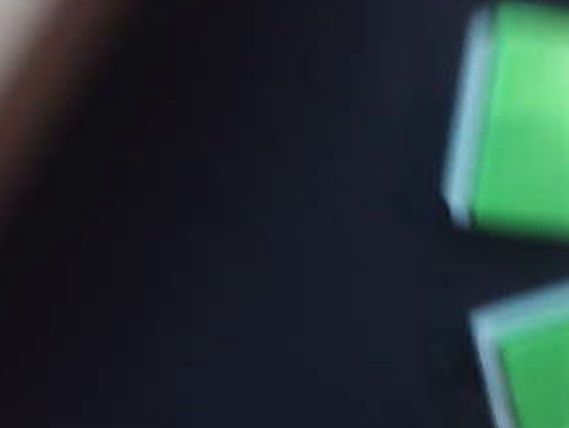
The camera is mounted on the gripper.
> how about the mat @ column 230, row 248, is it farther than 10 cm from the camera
Yes
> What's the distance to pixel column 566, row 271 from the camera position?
20.5 cm
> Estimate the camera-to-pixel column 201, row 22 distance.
19.4 cm
